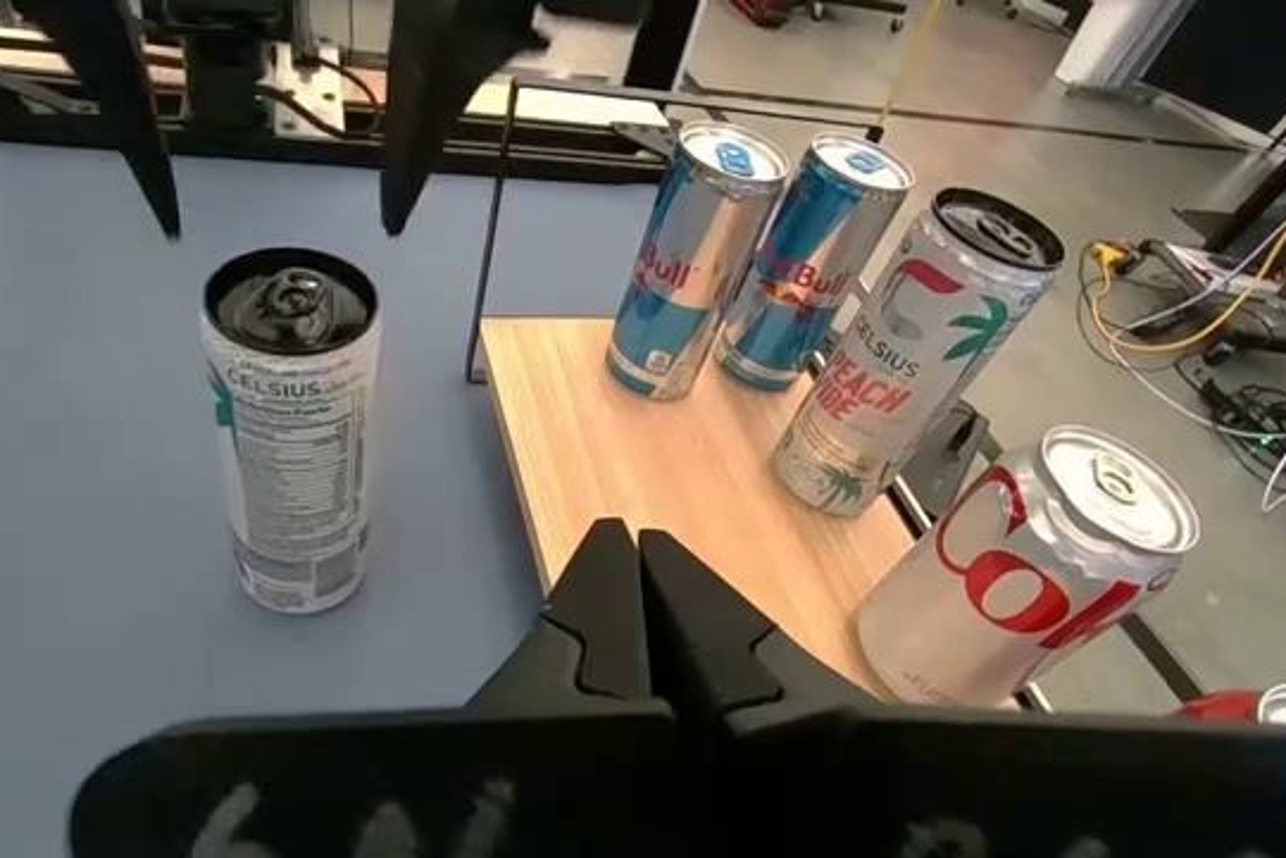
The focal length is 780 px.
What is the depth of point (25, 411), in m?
0.385
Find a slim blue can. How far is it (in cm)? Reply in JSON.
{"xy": [846, 194], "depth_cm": 35.8}
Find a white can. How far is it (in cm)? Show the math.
Position in the image: (289, 299)
Endpoints: (217, 430), (365, 430)
Size in pixels = 365 - 217 = 148 px
Physical size ≈ 4.9 cm
Depth = focal length · physical size / size in pixels = 780 · 4.9 / 148 = 25.8 cm
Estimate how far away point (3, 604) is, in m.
0.319
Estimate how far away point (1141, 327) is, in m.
2.491
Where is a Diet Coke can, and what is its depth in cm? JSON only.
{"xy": [1063, 537], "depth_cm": 24.9}
